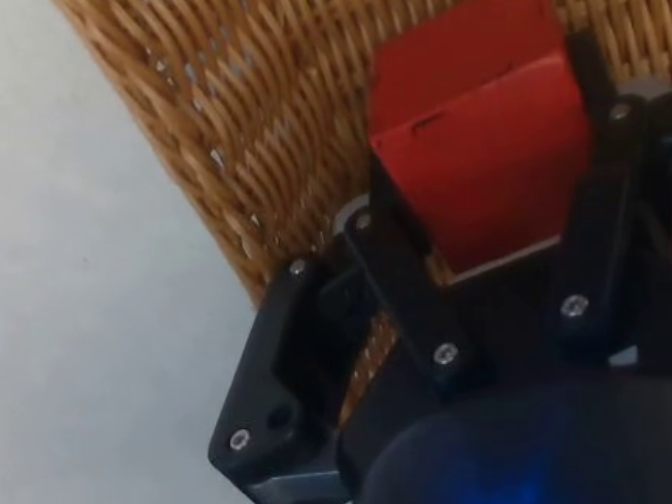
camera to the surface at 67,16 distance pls The surface at 67,16 sits 9.6 in from the camera.
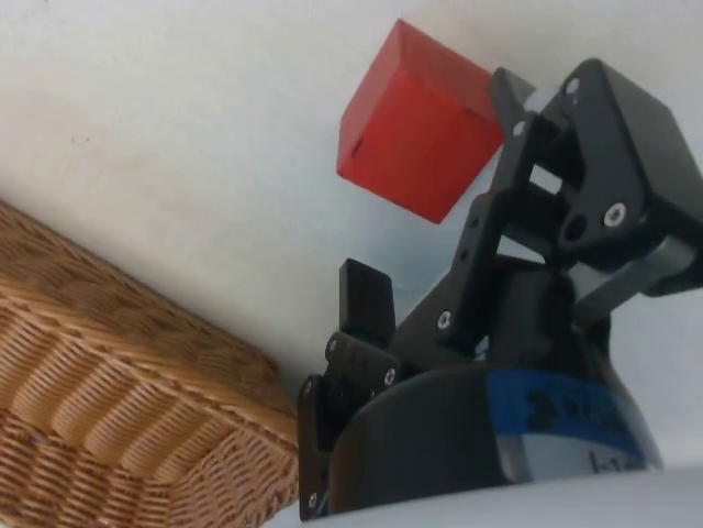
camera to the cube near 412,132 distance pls The cube near 412,132 sits 9.8 in from the camera.
